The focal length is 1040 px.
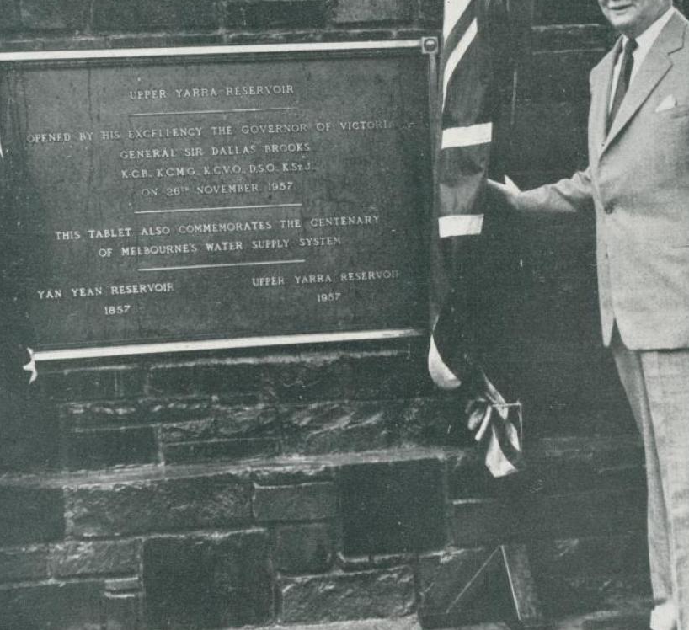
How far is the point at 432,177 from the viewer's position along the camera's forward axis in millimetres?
3950

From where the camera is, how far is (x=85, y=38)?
3.82m

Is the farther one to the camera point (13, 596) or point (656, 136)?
point (13, 596)

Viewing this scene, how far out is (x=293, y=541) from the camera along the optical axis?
388 centimetres

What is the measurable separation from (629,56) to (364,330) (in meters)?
1.38

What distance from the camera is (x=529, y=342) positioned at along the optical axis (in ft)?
13.2

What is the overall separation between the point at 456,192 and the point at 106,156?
1297mm

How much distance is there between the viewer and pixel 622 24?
330 centimetres

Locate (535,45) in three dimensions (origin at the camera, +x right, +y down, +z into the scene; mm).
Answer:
(723, -1023, 3946)

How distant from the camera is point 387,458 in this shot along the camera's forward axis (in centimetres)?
392

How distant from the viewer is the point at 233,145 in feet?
12.8

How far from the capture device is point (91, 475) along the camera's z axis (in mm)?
3862

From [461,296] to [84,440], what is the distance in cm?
149

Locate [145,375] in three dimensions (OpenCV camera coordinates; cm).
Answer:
(-74, 22, 391)

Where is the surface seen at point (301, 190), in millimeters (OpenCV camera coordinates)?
(-163, -468, 3934)

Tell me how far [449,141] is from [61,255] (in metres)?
1.48

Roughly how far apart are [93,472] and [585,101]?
7.61 ft

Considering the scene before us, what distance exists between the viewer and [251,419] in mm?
3935

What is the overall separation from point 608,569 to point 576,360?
0.82 m

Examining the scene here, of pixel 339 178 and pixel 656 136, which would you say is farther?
pixel 339 178
